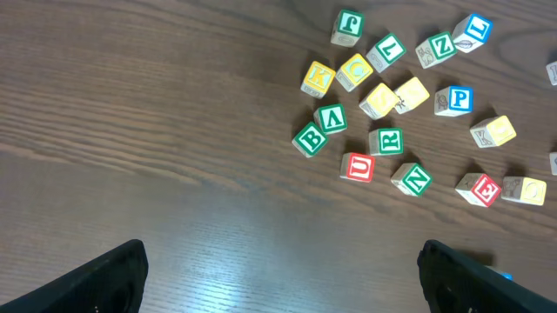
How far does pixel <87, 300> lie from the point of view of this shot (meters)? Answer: The camera sees pixel <87, 300> at a depth of 0.068 meters.
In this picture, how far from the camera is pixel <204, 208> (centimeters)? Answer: Pixel <204, 208> is at a depth of 34.6 centimeters.
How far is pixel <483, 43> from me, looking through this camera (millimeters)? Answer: In this image, the depth of pixel <483, 43> is roughly 347 millimeters.
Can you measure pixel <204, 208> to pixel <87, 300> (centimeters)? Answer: Measured in 3D, the distance from pixel <204, 208> to pixel <87, 300> is 28.3 centimeters.
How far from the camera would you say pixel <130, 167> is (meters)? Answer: Measured from the camera, pixel <130, 167> is 0.343 meters away.
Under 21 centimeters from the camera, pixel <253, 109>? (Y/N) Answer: N
